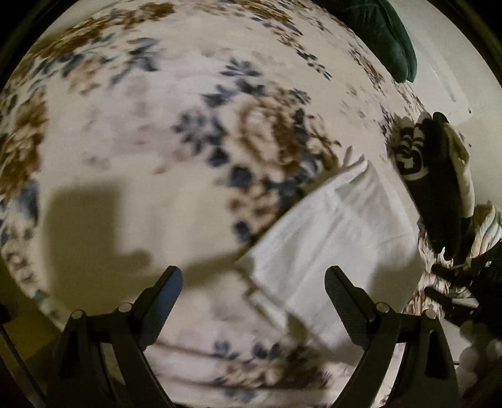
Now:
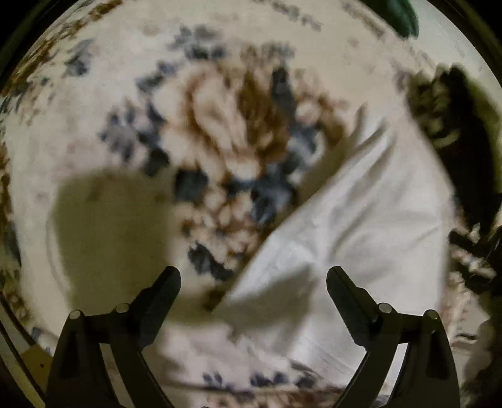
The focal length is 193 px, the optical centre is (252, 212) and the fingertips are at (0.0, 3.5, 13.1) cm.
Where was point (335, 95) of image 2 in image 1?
[332, 137]
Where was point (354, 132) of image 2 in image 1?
[342, 165]
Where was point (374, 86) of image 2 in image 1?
[362, 130]
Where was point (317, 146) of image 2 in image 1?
[318, 169]
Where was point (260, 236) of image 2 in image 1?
[276, 217]
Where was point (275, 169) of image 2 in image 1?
[292, 179]
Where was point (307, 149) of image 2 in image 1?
[312, 169]
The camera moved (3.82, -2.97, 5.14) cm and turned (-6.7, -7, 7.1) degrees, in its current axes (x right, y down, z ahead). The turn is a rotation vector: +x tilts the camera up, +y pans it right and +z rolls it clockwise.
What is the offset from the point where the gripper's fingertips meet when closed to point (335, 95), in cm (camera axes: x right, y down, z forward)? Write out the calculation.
Same point in image 1: (332, 137)
Lens distortion: too large to triangulate
Estimated depth: about 13.3 cm
Right of the camera: about 7.2 cm
Down from the camera: about -10.1 cm
Offset = (right, down, depth) - fingertips = (7.2, -10.1, 13.3) - (0.0, 3.5, 13.1) = (7.2, -13.6, 0.2) cm
Between the fingers? no
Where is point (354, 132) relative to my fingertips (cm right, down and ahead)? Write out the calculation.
Same point in image 1: (342, 165)
Lens distortion: too large to triangulate
Estimated depth: about 13.1 cm
Right of the camera: about 8.3 cm
Down from the camera: about -6.5 cm
Offset = (right, down, depth) - fingertips = (8.3, -6.5, 13.1) - (0.0, 3.5, 13.1) = (8.3, -10.0, 0.0) cm
Between the fingers? no
